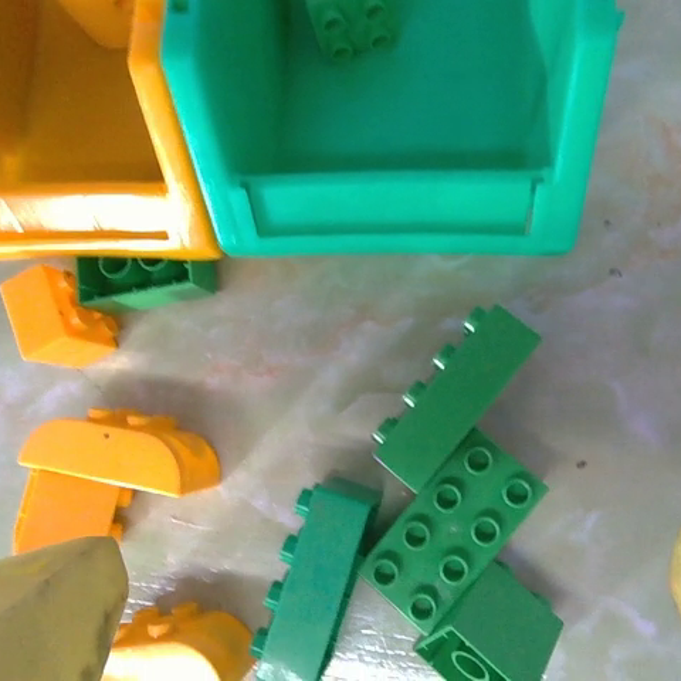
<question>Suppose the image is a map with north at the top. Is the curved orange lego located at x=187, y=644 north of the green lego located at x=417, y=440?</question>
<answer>no</answer>
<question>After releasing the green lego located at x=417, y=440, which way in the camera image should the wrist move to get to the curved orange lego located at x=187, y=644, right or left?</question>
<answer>left</answer>
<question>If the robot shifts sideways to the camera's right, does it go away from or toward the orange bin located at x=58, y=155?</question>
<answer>away from</answer>
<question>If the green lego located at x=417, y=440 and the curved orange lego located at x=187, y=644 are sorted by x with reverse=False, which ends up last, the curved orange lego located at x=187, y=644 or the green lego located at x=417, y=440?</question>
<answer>the green lego</answer>
